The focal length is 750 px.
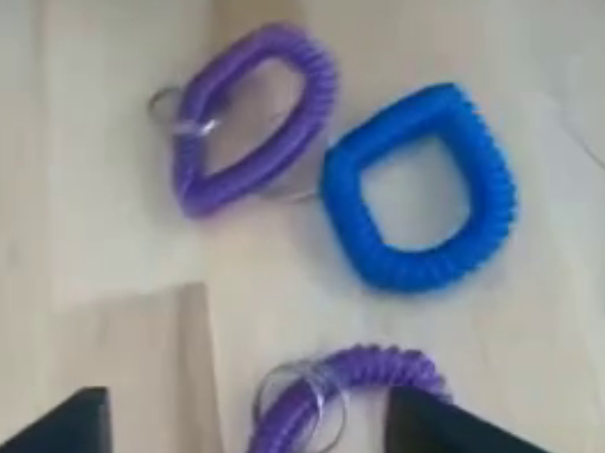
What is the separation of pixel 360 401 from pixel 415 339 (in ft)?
0.07

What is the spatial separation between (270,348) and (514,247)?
0.07 meters

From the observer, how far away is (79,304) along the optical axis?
0.20 meters

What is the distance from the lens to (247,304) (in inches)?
7.59

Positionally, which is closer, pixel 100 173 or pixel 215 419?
pixel 215 419

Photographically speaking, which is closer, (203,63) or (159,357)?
(159,357)

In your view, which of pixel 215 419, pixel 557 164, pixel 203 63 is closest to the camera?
pixel 215 419

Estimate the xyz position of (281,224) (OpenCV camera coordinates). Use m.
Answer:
(-0.006, 0.000, 0.201)

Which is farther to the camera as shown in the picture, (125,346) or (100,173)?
(100,173)

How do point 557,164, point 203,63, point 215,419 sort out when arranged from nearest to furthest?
point 215,419
point 557,164
point 203,63

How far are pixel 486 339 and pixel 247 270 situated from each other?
61 millimetres

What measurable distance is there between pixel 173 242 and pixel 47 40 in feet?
0.28

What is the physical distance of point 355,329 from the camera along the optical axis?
0.19m

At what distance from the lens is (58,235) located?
20.5 cm

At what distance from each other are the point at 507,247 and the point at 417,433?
0.357ft

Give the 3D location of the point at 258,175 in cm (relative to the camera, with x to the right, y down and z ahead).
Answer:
(-1.2, -1.3, 19.6)

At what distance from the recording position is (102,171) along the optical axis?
0.697 ft

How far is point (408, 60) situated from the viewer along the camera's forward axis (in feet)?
0.72

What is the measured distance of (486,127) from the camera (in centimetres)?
20.2

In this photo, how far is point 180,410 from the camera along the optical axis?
0.18 metres

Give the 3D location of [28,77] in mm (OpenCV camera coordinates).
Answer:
(-86, -47, 229)

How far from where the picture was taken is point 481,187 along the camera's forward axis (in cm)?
19.4

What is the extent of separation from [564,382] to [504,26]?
101 millimetres
